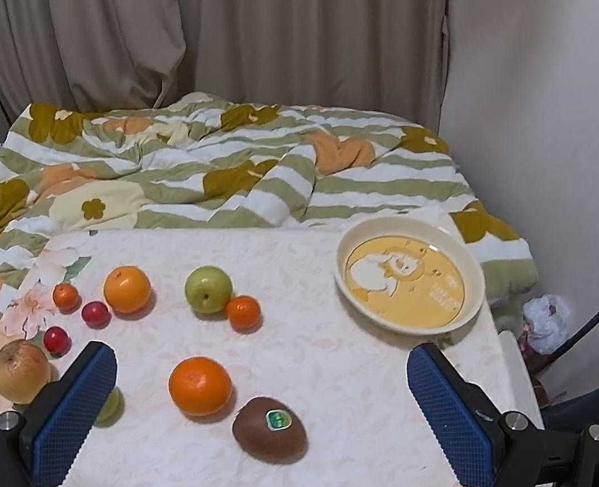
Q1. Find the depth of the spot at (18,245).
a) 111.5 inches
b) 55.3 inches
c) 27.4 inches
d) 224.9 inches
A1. c) 27.4 inches

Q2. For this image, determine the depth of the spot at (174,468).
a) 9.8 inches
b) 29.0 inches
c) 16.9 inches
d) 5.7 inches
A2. a) 9.8 inches

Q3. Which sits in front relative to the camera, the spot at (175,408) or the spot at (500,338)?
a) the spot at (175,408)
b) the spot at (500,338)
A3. a) the spot at (175,408)

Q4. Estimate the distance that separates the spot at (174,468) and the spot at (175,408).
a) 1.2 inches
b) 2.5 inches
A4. b) 2.5 inches

